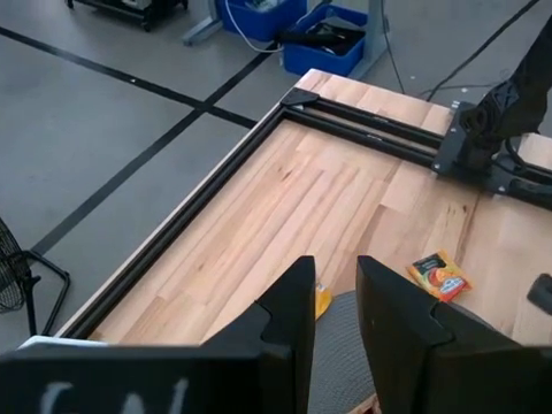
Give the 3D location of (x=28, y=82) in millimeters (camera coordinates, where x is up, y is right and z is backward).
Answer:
(794, -1571, -2476)

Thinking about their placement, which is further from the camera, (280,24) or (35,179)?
(280,24)

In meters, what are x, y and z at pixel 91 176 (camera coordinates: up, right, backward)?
(0.150, -0.906, -1.901)

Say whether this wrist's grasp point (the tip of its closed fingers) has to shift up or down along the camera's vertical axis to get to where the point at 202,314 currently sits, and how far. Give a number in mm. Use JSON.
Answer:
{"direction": "down", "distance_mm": 124}

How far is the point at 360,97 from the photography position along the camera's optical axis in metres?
0.778

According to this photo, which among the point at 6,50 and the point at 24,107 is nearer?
the point at 24,107

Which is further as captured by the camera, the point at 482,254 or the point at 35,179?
the point at 35,179

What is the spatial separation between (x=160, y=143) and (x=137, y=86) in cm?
59.6

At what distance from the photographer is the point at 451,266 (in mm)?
515

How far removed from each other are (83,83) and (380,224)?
245.5 cm

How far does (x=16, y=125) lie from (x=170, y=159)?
3.202 ft

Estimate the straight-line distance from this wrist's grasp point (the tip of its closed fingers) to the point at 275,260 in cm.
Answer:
44.4

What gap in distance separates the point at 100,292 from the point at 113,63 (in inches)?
96.96

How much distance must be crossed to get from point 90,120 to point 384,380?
243.4 centimetres

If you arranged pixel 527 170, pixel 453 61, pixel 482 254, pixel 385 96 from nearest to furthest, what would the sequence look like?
pixel 482 254, pixel 527 170, pixel 385 96, pixel 453 61

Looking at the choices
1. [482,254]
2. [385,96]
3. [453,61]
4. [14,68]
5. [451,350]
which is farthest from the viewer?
[14,68]

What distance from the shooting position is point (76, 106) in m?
2.283

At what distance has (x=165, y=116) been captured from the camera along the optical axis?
7.139 feet

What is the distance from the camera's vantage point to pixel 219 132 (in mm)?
2059

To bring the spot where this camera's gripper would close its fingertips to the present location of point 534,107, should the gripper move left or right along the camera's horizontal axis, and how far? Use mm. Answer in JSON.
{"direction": "right", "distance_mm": 332}

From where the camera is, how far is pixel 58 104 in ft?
7.575

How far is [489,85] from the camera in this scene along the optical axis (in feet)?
7.274

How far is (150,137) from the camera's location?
206.3 cm

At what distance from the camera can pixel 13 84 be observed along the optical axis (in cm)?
246.4

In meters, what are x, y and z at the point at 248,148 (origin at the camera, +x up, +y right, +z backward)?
(0.106, -0.048, -0.690)

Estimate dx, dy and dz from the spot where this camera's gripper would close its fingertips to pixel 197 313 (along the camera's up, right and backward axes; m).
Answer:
(-0.123, -0.123, -0.397)

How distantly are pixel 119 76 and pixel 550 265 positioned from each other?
2587 mm
